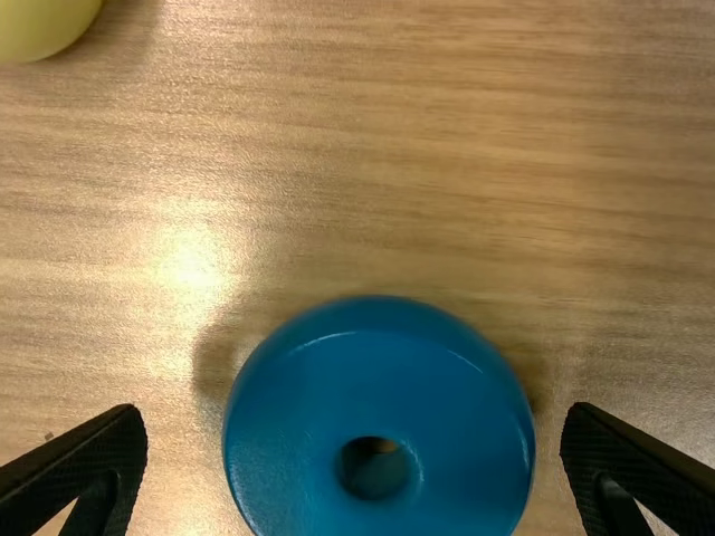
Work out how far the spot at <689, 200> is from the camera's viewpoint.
That's 8.9 cm.
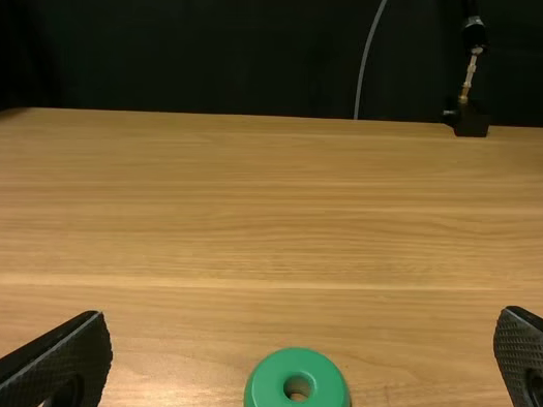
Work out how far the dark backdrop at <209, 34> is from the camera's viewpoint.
That's 63.2 cm.
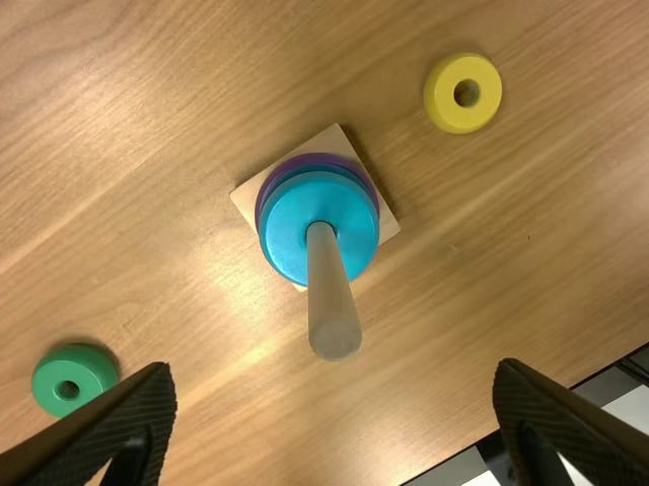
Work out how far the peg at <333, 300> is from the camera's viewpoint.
That's 12.3 cm.
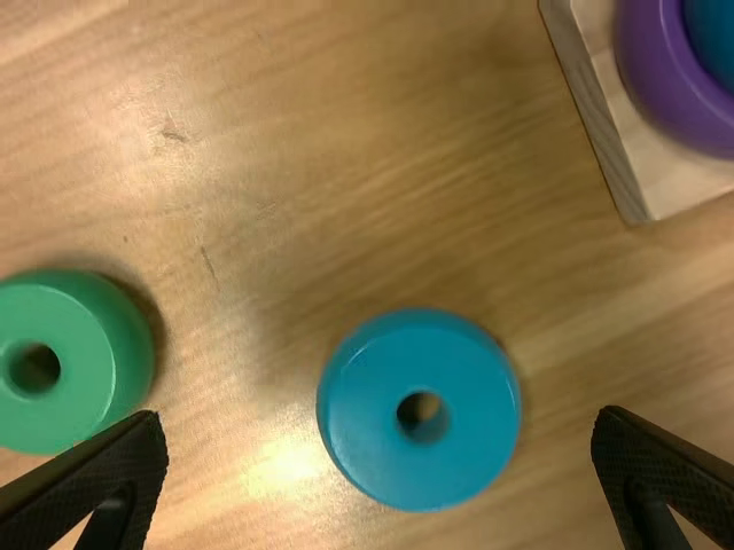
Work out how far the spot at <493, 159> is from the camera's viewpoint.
That's 14.5 cm.
